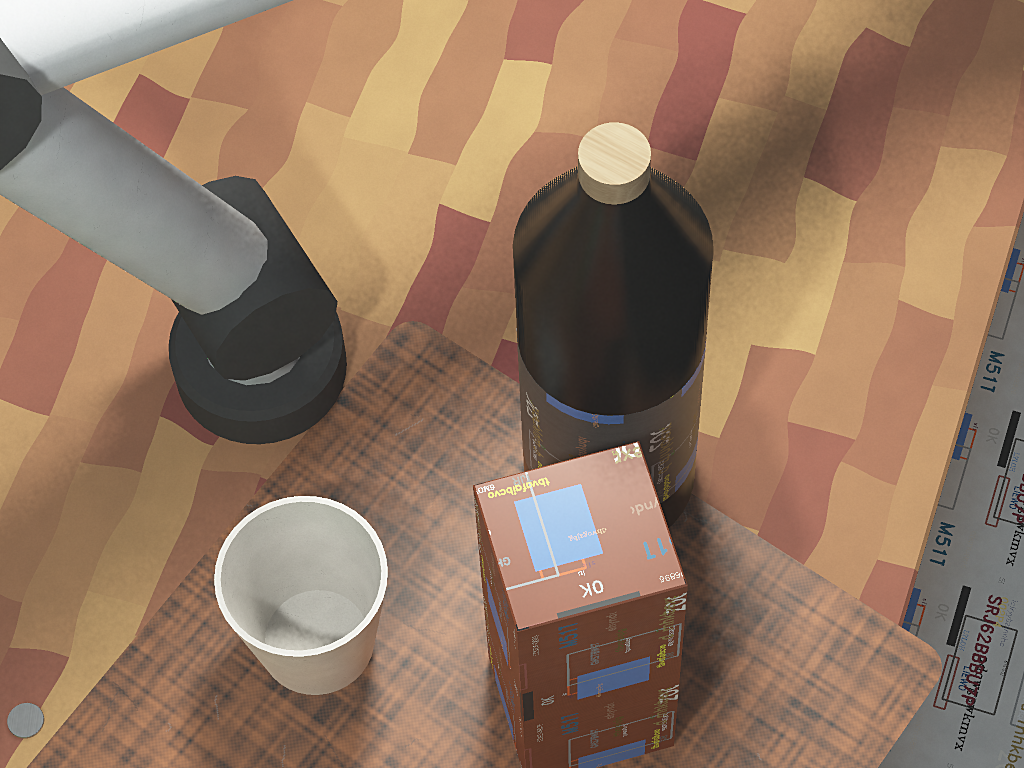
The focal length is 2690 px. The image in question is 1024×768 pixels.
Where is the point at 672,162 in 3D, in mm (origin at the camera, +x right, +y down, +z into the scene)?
(88, -121, 1467)

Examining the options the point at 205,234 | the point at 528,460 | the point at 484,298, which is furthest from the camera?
the point at 484,298

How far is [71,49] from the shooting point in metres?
1.064

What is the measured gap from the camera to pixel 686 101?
58.45 inches

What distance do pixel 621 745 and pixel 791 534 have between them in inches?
5.95

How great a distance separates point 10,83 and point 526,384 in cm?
31.9

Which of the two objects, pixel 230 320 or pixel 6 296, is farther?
pixel 6 296

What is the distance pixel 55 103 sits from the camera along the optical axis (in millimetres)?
1108

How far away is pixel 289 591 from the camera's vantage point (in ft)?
4.423

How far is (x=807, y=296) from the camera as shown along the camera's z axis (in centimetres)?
142.8

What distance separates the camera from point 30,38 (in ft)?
3.455

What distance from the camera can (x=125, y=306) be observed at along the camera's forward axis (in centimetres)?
143.5

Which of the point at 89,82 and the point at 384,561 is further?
the point at 89,82

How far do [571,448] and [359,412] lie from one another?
0.174 m

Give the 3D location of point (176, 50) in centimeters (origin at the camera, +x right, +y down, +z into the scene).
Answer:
(-18.8, -18.7, 150.8)

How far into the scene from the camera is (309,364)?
1.377m

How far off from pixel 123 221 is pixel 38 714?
11.33 inches
